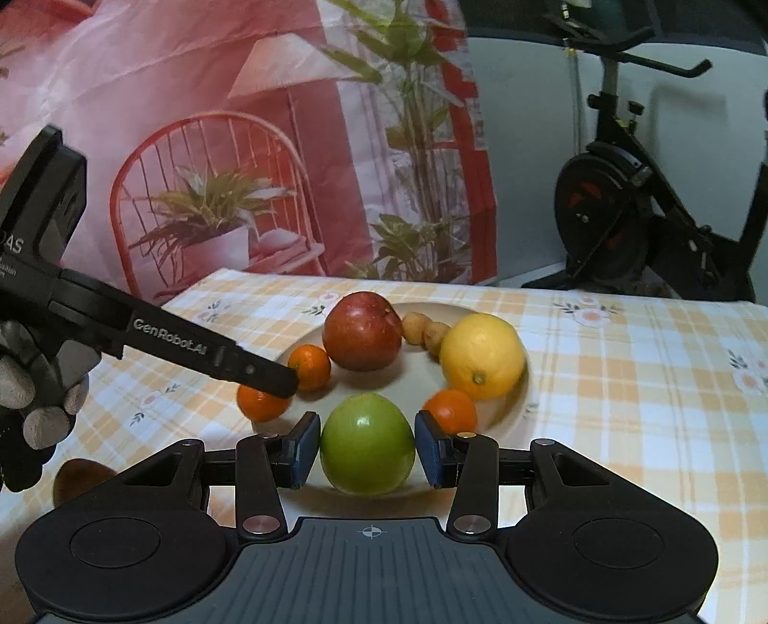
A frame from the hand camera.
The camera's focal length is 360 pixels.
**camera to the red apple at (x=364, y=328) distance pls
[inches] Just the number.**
10.1

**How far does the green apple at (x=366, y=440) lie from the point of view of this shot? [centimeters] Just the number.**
13.1

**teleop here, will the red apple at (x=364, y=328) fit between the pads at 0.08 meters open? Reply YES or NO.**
YES

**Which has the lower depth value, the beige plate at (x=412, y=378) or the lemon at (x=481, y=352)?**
lemon

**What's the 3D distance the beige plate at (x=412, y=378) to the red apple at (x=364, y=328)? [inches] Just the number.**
2.1

